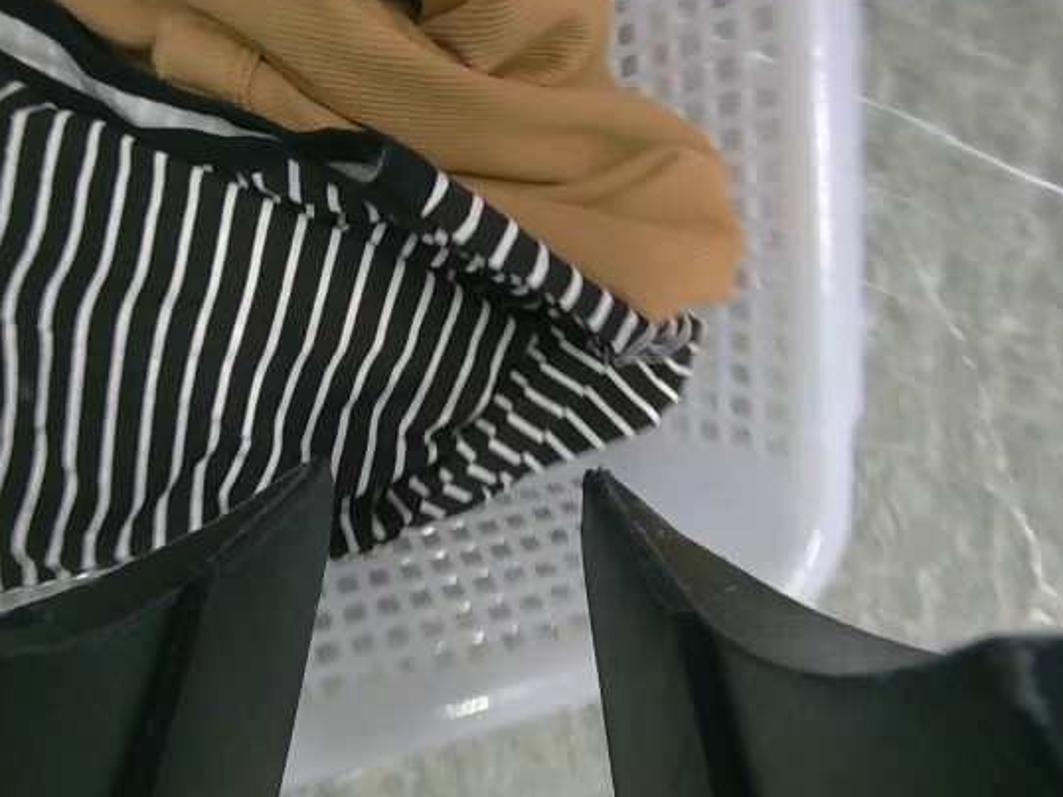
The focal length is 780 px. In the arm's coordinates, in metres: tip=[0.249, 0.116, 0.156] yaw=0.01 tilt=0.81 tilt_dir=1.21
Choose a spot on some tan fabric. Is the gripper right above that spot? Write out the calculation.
Tan fabric: at (451, 32)
Spot straight below the gripper: (365, 412)
Error right in the picture ≈ 0.010 m
Error up in the picture ≈ 0.093 m
Picture right, in the arm's axes = (cos(yaw), sin(yaw)) = (cos(0.01), sin(0.01)) = (1.000, 0.010)
Picture up, in the arm's axes = (-sin(yaw), cos(yaw)) = (-0.010, 1.000)
Move = error right × picture right + error up × picture up = 0.010 × (1.000, 0.010) + 0.093 × (-0.010, 1.000) = (0.009, 0.093) m
Goal = tip + move = (0.249, 0.116) + (0.009, 0.093) = (0.258, 0.209) m
Distance to move = √(0.009² + 0.093²) = 0.093 m
Lined up (within 0.02 m)? 0.093 ≥ 0.02, so no
